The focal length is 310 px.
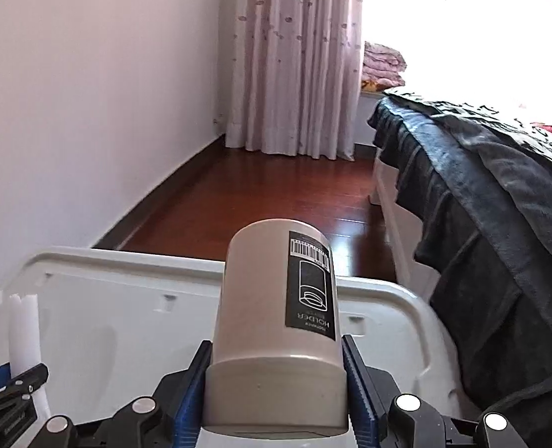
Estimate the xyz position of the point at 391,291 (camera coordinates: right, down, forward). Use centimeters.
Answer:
(14.5, 8.2, 35.7)

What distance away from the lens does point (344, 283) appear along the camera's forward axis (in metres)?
0.369

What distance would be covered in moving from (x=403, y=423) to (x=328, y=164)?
1.839 m

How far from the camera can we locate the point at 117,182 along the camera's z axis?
99.5 cm

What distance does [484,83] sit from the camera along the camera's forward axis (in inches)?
71.85

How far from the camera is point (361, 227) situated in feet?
4.023

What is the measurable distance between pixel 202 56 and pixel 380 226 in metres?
1.289

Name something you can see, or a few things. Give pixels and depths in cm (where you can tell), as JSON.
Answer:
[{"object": "plain white wall", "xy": [25, 136]}, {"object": "window", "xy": [464, 1]}, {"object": "bed", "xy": [523, 204], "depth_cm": 26.4}]

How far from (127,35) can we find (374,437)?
1238mm

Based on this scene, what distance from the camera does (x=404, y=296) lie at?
0.351 m

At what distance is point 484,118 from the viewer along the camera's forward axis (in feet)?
1.982

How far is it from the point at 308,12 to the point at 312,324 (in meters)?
1.856

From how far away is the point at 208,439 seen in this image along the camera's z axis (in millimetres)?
205

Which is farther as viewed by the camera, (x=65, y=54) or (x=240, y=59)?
(x=240, y=59)

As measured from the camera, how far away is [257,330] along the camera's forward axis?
8.8 cm

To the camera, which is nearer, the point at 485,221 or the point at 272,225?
the point at 272,225

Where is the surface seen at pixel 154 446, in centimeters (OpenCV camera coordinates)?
(-2.9, 5.1, 5.4)

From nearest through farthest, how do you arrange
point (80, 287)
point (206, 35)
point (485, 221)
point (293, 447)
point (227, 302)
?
1. point (227, 302)
2. point (293, 447)
3. point (485, 221)
4. point (80, 287)
5. point (206, 35)
